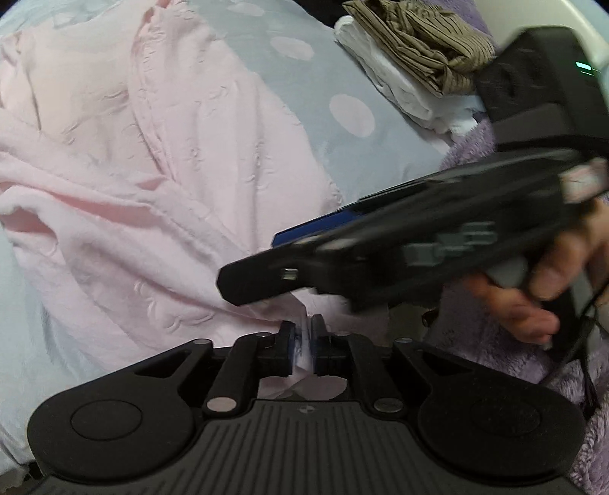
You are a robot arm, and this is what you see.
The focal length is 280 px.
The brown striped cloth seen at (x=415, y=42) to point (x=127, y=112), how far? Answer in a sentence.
The direct distance between the brown striped cloth seen at (x=415, y=42) and point (x=127, y=112) works out to 34.6 cm.

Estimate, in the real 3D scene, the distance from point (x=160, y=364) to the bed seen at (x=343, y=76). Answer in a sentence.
Measured in 3D, the distance from point (x=160, y=364) to the bed seen at (x=343, y=76) is 40.2 cm.

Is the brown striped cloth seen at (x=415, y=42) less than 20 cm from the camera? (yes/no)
No.

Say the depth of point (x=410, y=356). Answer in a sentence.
The range from the camera to point (x=410, y=356) is 7.8 cm.

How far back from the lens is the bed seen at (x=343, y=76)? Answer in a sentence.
The image puts the bed seen at (x=343, y=76) at a depth of 34.3 cm.

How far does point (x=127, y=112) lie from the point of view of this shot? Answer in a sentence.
The z-distance from the camera to point (x=127, y=112) is 18.8 cm.

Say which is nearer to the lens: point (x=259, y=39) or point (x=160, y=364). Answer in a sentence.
When point (x=259, y=39) and point (x=160, y=364) are compared by distance to the camera, the closer is point (x=160, y=364).

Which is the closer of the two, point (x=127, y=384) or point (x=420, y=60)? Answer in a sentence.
Between point (x=127, y=384) and point (x=420, y=60), the one closer to the camera is point (x=127, y=384).

